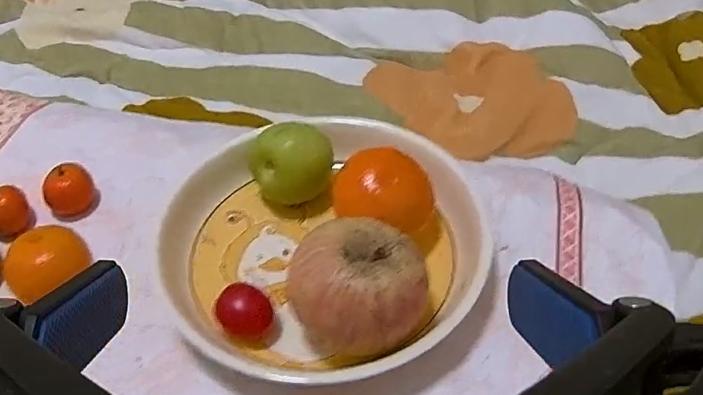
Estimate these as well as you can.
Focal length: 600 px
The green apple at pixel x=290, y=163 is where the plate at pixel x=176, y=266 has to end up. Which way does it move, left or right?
right
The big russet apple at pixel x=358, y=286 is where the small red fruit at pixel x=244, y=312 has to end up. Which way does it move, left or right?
right
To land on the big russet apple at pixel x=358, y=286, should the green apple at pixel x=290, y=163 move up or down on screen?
down
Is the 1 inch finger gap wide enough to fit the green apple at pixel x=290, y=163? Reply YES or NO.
NO
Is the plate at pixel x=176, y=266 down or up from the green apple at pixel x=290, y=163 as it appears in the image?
down
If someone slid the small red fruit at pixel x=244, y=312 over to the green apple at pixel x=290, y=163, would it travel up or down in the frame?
up
